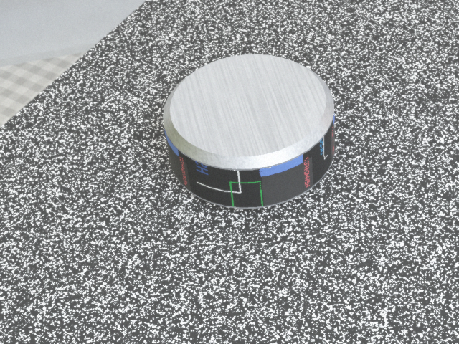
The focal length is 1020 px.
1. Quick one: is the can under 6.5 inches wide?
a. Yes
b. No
a.
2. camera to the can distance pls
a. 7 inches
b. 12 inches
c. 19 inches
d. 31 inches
c.
